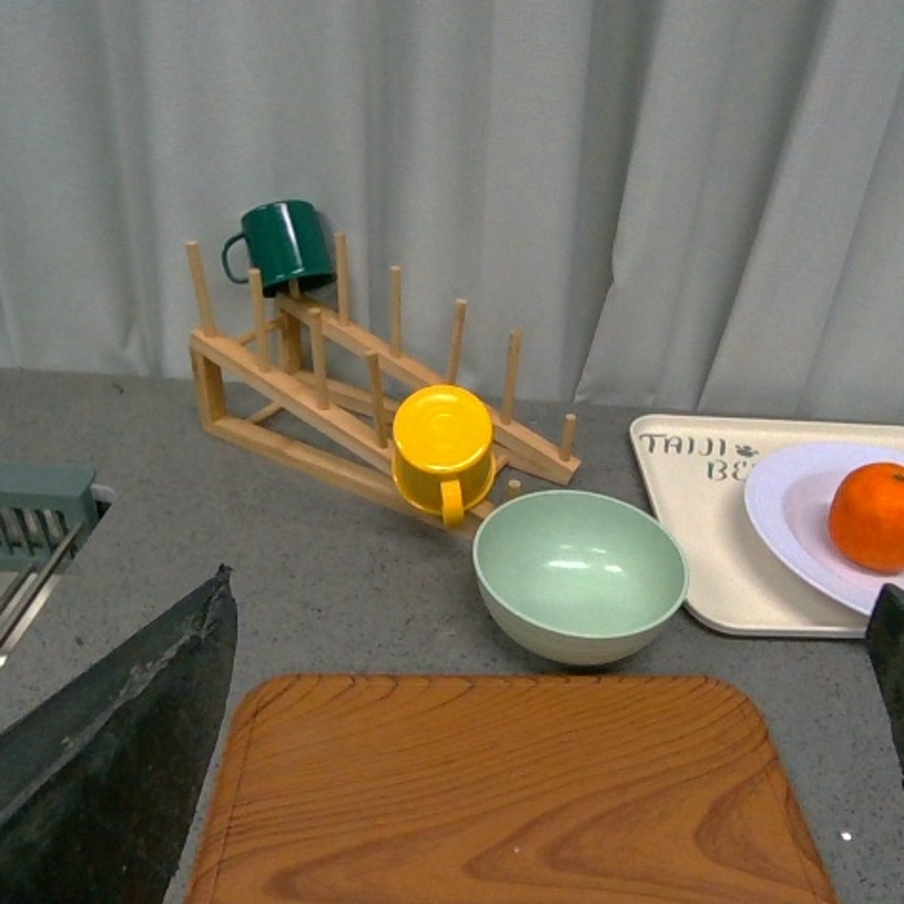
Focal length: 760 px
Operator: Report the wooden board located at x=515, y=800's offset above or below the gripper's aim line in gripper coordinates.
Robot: down by 27.6 cm
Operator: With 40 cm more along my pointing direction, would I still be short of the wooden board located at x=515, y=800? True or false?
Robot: false
